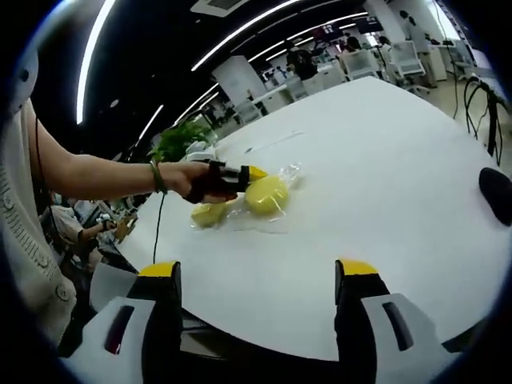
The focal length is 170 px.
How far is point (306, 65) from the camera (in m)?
2.142
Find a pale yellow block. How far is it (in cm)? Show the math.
Pixel: (267, 194)
Opposite edges: (249, 204), (286, 186)
Apparent size = √((286 − 249)² + (204 − 186)²) = 41 px
Physical size ≈ 8.1 cm
Distance = focal length × physical size / apparent size = 170 × 8.1 / 41 = 33.6 cm
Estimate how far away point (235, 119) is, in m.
5.134
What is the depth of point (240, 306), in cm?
19.8
